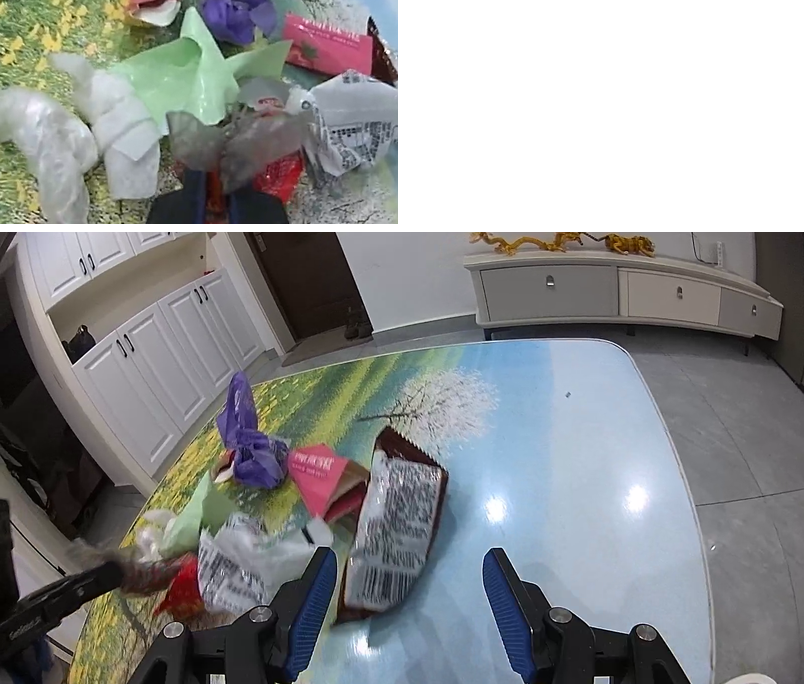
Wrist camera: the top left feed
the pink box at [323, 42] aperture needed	36mm.
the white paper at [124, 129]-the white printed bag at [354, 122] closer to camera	The white paper.
